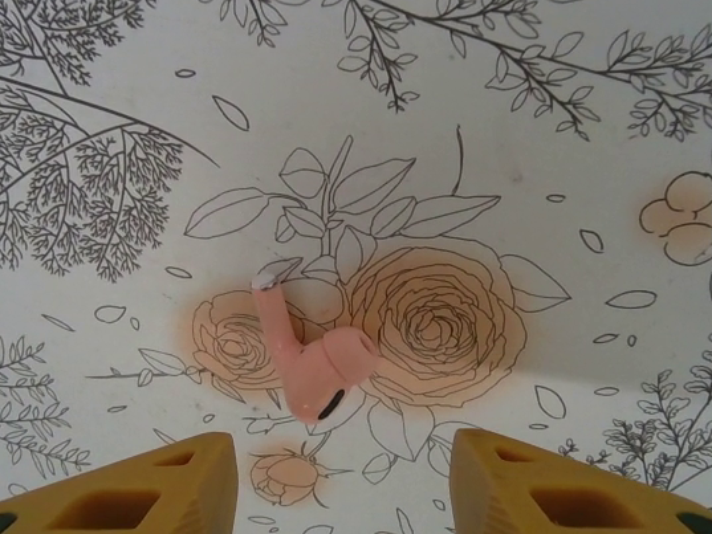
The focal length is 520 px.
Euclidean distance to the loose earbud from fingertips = 2.6 cm
